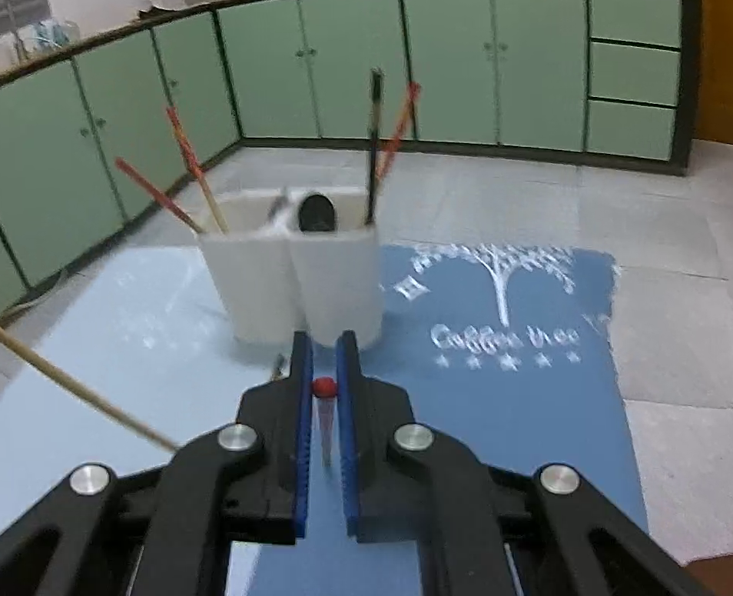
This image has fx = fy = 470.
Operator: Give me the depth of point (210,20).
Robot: 1.88 meters
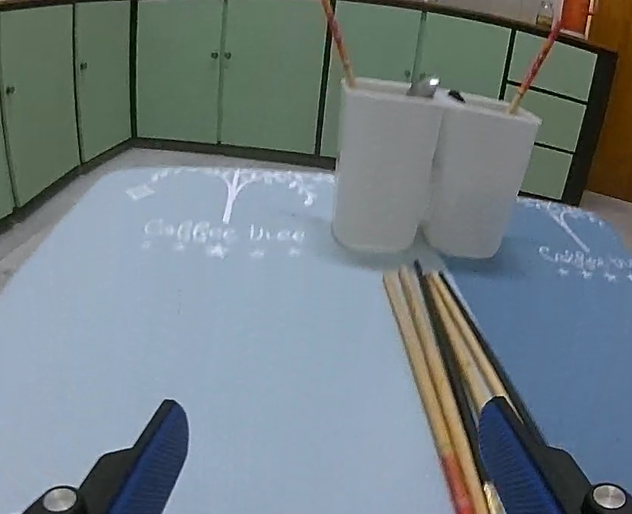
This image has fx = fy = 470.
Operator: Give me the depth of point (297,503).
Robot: 0.17 meters
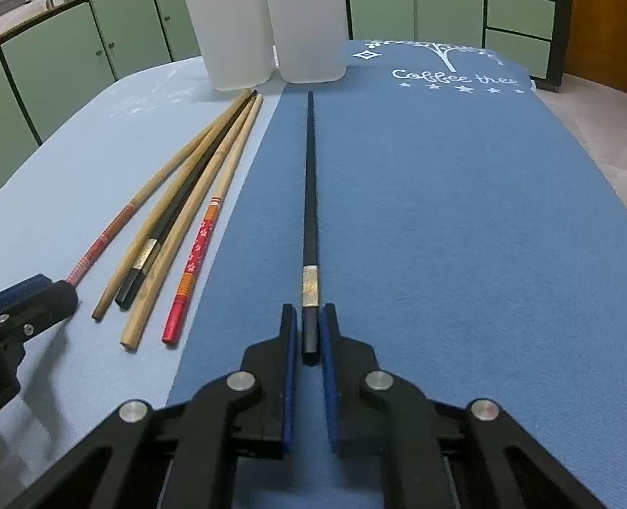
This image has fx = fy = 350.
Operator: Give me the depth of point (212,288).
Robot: 0.15 meters
